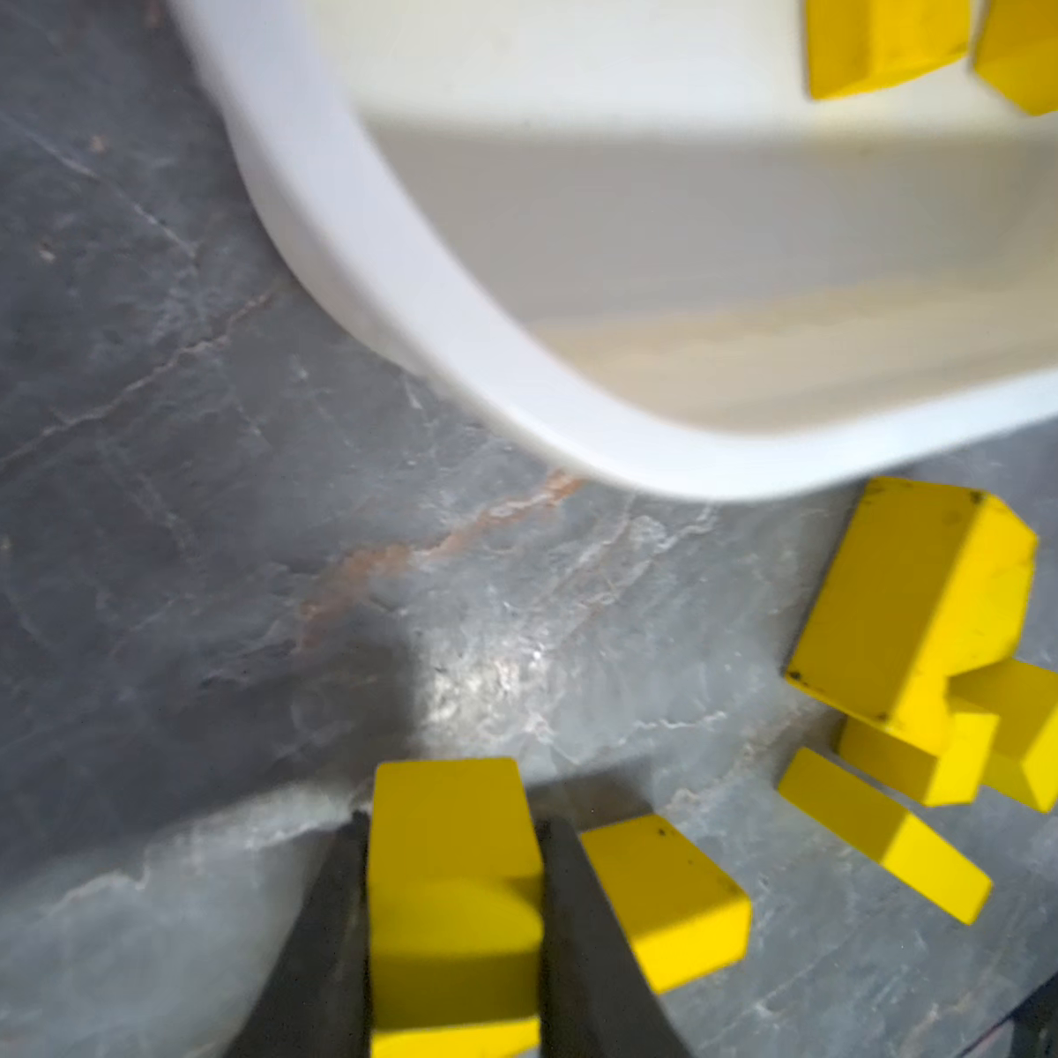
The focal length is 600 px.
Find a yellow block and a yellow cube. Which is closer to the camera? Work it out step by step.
Yellow block: at (836, 799), depth ≈ 16.0 cm
Yellow cube: at (683, 909), depth ≈ 12.3 cm
Compare the depths: 12.3 < 16.0
Closer to the camera: yellow cube
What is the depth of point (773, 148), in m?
0.13
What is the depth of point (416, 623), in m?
0.12
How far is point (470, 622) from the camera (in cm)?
12.3
